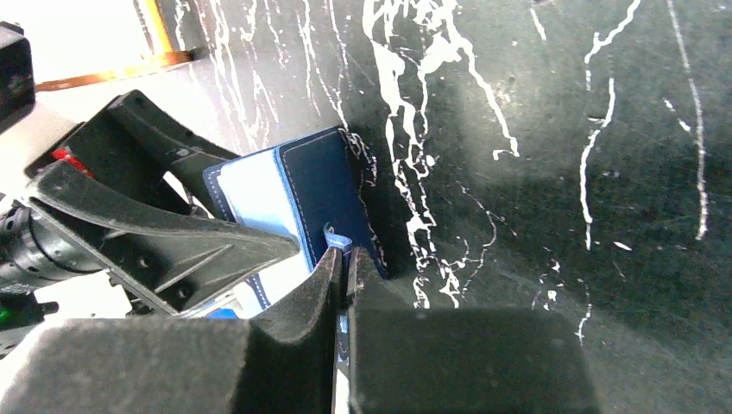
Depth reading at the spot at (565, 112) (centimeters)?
Maybe 11.1 cm.
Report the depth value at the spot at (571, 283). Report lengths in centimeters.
Roughly 13.4 cm from the viewpoint.
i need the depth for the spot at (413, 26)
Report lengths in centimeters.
Estimated at 14.4 cm.
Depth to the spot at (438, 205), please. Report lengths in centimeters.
It's 17.4 cm away.
